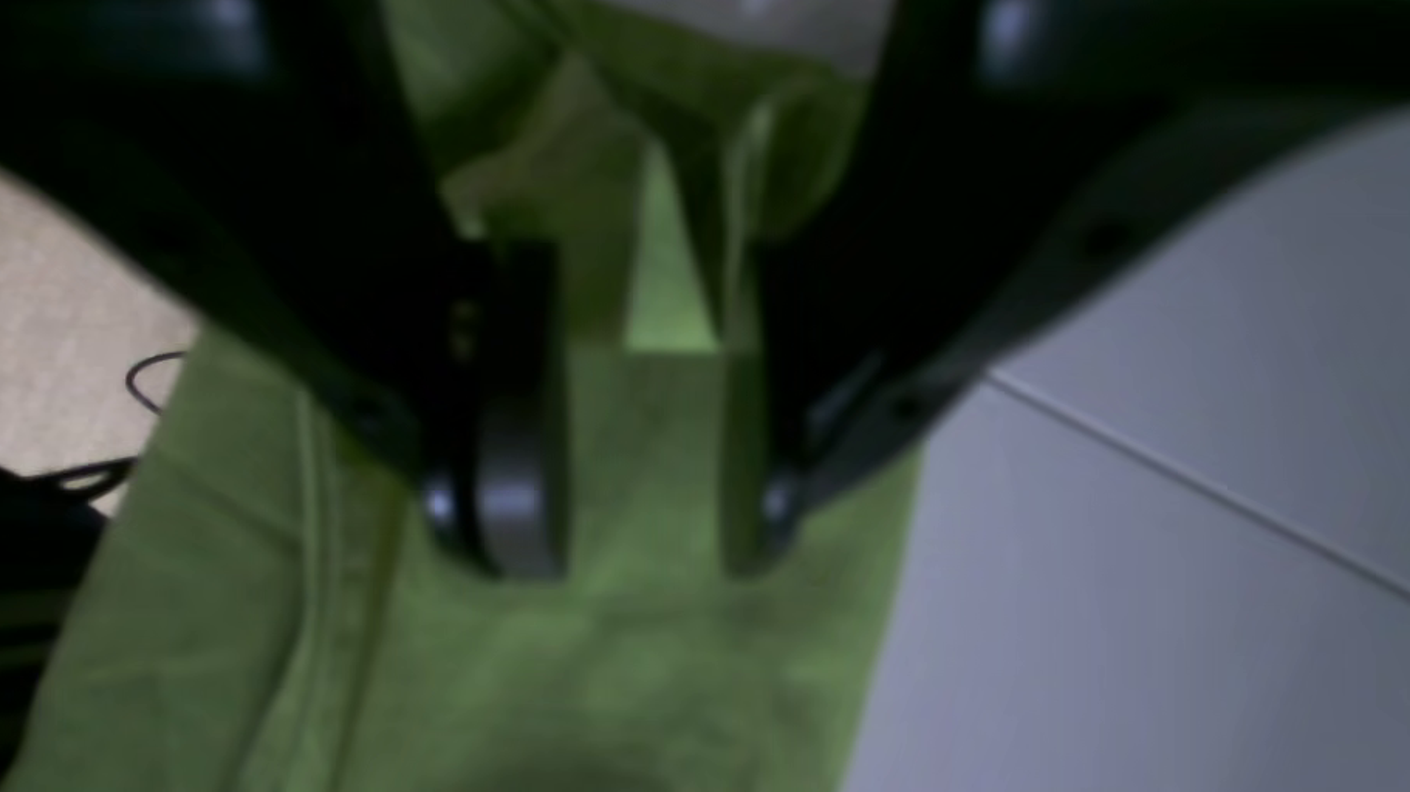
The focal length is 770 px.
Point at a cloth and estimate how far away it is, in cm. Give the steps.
Position in the image: (403, 783)
Edges: (148, 450), (855, 725)
Size in the image = √((855 - 148)² + (725 - 450)²) = 759 px
Actual size ≈ 13.8 cm
Distance from the camera = focal length · actual size / size in the image = 770 · 13.8 / 759 = 14.0 cm
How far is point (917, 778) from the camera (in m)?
0.148
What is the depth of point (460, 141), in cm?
15.1
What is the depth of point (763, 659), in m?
0.148
